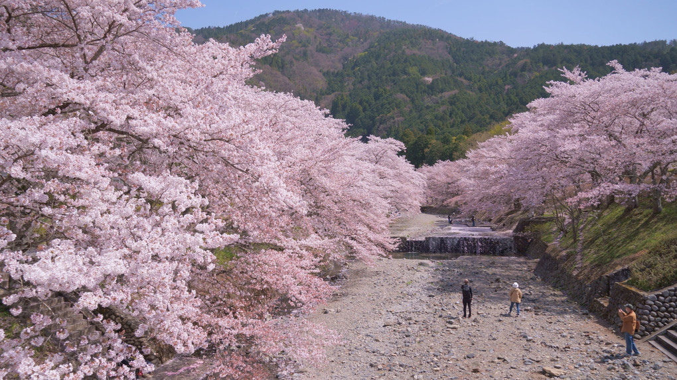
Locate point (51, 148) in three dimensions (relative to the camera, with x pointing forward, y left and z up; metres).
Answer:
(3.99, 3.04, 0.44)

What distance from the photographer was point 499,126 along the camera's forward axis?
2373 inches

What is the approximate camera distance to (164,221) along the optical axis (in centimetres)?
446

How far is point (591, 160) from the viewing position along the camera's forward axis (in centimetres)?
1476

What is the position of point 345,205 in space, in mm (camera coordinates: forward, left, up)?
(14727, -273, -623)

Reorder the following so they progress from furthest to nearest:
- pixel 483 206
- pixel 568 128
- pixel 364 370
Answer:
pixel 483 206
pixel 568 128
pixel 364 370

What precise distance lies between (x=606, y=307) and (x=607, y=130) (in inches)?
277

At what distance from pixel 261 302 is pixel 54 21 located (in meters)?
7.08

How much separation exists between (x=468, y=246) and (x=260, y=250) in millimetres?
22320

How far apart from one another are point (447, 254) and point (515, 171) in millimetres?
10929

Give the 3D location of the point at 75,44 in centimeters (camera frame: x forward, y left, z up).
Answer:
(557, 389, 216)

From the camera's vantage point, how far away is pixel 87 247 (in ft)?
13.8

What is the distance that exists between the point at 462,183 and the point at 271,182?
34.2 meters

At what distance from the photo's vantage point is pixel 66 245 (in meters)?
3.72

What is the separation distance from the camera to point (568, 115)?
16734mm

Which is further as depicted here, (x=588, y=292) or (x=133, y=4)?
(x=588, y=292)

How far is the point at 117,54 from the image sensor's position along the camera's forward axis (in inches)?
227

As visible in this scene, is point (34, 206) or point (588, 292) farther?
point (588, 292)

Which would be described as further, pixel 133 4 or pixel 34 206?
pixel 133 4

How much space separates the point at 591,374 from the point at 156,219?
9565 mm

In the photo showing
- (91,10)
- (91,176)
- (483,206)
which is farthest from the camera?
(483,206)

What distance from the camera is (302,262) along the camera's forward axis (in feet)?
27.3

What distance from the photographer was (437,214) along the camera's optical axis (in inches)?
2110
